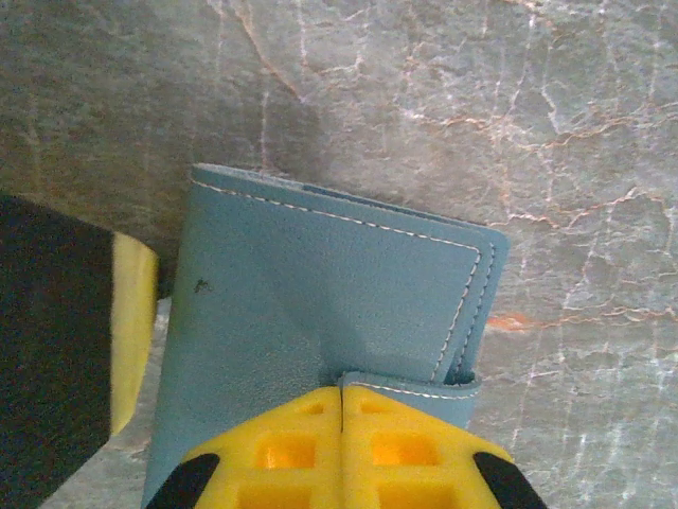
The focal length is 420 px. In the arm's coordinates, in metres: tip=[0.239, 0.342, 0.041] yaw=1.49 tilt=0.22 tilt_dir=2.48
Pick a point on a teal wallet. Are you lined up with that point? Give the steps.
Teal wallet: at (309, 286)
Where the gripper would land: (333, 350)
Error right in the image ≈ -0.007 m
Error up in the image ≈ 0.028 m
Image right, in the arm's axes = (cos(yaw), sin(yaw)) = (cos(1.49), sin(1.49)) = (0.081, 0.997)
Image up, in the arm's axes = (-sin(yaw), cos(yaw)) = (-0.997, 0.081)
Move = error right * image right + error up * image up = -0.007 * (0.081, 0.997) + 0.028 * (-0.997, 0.081) = (-0.028, -0.005) m
New position = tip + move = (0.239, 0.342) + (-0.028, -0.005) = (0.211, 0.337) m
Length of the move = sqrt((-0.028)^2 + (-0.005)^2) = 0.028 m
Lined up (within 0.02 m)? 0.028 >= 0.02, so no
